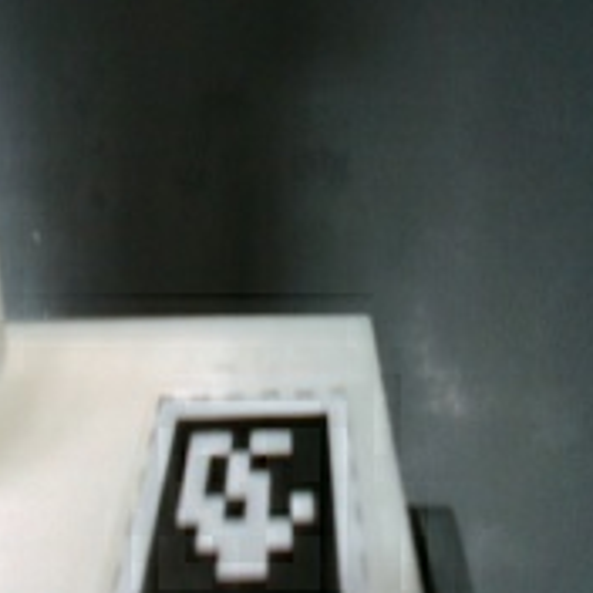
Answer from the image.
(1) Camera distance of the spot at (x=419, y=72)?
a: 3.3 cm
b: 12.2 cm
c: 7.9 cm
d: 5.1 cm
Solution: b: 12.2 cm
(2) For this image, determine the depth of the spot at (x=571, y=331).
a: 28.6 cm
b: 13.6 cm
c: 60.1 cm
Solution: b: 13.6 cm
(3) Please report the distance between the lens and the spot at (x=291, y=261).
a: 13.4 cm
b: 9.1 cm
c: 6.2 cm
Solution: a: 13.4 cm
